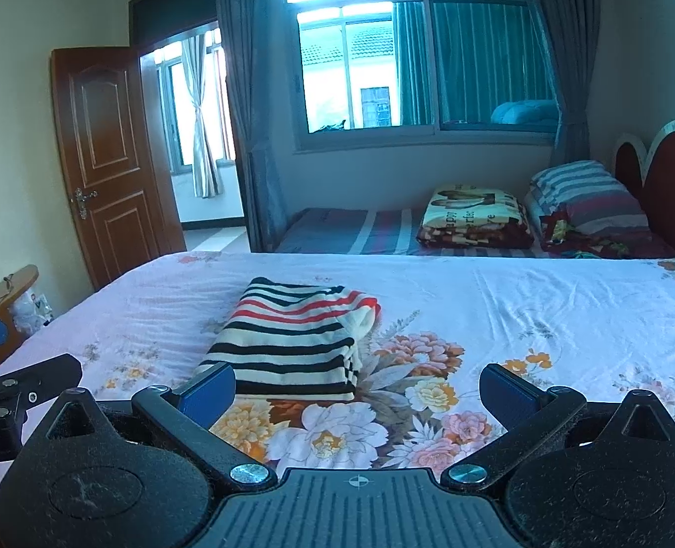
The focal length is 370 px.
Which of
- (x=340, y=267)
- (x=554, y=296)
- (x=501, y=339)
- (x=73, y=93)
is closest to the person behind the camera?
(x=501, y=339)

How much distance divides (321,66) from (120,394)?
2.243 metres

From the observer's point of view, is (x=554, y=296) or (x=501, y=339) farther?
(x=554, y=296)

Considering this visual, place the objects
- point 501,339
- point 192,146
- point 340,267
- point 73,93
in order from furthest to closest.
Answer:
1. point 192,146
2. point 73,93
3. point 340,267
4. point 501,339

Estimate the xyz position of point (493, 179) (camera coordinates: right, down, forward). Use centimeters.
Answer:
(91.7, -56.2, 200.2)

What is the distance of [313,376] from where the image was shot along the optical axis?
0.420 meters

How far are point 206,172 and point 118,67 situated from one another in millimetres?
1870

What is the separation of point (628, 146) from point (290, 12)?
7.073ft

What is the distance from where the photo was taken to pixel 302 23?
1955 mm

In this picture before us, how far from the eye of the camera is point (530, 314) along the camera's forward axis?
56.7cm

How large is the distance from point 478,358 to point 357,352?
177 millimetres

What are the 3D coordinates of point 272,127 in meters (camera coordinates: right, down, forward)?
(-0.409, -0.902, 2.137)

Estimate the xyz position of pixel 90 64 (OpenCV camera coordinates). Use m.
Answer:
(-1.584, -1.315, 1.667)

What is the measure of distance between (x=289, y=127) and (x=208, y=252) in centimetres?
140.7

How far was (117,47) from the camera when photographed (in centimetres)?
182.9

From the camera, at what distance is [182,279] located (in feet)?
2.769

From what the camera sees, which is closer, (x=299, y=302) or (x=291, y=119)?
(x=299, y=302)

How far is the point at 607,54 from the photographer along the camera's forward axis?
1470mm

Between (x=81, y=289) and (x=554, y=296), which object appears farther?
(x=81, y=289)

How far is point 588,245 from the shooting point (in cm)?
133.6

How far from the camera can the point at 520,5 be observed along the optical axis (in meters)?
1.601

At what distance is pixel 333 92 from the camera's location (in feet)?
7.176

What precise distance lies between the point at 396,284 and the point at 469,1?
2.044 m
